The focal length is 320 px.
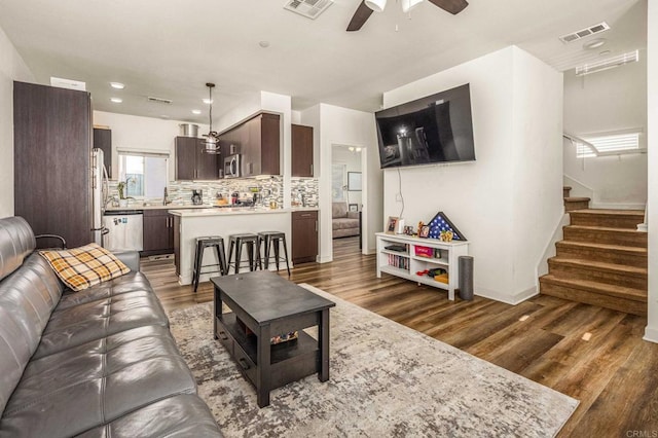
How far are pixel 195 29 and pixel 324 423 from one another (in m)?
3.57

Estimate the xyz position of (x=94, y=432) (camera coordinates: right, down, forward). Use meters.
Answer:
(-0.74, 0.67, 1.00)

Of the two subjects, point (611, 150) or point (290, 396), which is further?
point (611, 150)

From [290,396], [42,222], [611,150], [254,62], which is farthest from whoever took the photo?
[611,150]

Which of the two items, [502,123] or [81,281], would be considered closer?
[81,281]

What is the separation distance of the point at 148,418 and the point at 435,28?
3.68 metres

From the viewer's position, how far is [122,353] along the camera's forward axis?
58.1 inches

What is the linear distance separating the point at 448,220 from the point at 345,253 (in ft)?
9.13

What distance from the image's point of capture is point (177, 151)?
677cm

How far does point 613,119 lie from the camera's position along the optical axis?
5023 millimetres

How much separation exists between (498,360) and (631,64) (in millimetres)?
5319

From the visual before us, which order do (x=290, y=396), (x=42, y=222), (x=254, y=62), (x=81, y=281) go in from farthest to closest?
(x=254, y=62), (x=42, y=222), (x=81, y=281), (x=290, y=396)

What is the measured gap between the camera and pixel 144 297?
2.26m

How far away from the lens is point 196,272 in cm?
402

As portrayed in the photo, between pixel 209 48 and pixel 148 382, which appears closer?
pixel 148 382

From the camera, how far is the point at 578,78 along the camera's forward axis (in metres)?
5.34

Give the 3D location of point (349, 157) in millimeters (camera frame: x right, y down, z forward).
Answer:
(638, -1948, 10172)

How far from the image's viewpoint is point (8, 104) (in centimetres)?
305

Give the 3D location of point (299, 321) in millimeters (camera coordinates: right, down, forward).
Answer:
(-177, 617, 1927)

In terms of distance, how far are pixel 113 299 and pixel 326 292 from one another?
91.2 inches

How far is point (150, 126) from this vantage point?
6816mm

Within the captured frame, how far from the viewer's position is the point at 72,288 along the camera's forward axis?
7.95 ft

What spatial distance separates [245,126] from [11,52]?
2.93m
